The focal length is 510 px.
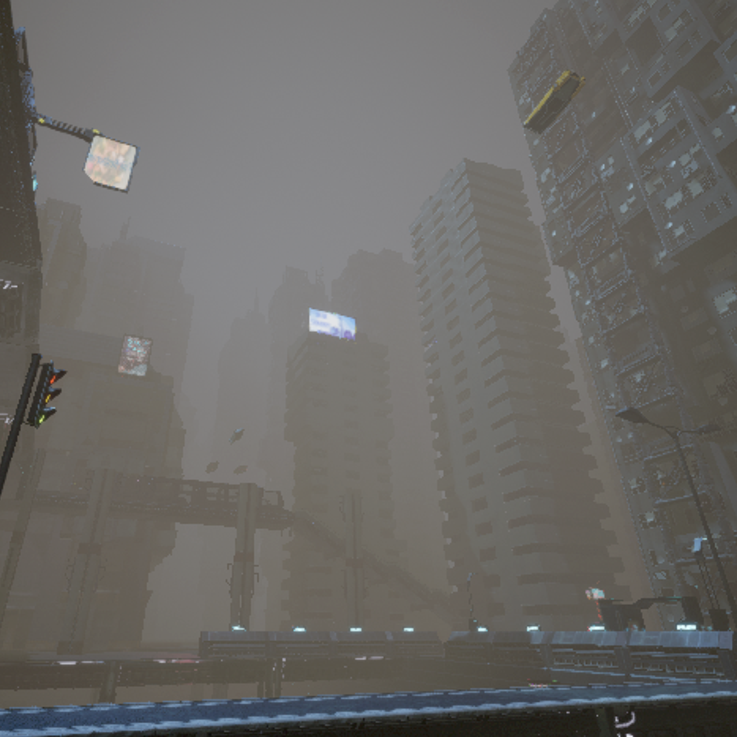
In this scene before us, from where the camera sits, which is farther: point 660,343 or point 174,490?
point 174,490

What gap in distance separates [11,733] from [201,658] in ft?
117

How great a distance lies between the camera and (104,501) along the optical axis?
5234 centimetres

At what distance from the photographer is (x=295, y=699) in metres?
15.7

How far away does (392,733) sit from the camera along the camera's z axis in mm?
13472

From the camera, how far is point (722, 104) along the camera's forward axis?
1865 inches

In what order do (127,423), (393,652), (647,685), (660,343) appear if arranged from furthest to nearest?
(127,423), (393,652), (660,343), (647,685)

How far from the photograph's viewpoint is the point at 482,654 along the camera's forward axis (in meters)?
41.1

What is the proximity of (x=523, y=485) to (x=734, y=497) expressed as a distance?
22070 millimetres

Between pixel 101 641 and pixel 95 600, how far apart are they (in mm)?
4814

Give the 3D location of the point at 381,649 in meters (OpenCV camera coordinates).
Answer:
(0.96, 26.90, 48.71)

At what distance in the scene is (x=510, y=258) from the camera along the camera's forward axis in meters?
77.3

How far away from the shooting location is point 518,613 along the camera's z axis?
5704 centimetres

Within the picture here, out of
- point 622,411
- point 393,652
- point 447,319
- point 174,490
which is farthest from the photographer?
point 447,319

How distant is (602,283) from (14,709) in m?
55.0

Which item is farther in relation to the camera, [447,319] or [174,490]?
[447,319]

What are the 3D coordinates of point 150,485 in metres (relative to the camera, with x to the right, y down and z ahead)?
(-25.83, 13.80, 57.13)

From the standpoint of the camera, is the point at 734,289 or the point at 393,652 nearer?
the point at 734,289

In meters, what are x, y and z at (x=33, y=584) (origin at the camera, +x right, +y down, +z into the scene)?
(-42.22, 27.27, 59.48)

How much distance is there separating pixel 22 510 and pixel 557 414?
2397 inches

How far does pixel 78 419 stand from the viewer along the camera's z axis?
70347 millimetres

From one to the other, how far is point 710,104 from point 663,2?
1344cm

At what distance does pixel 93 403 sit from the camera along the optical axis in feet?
228
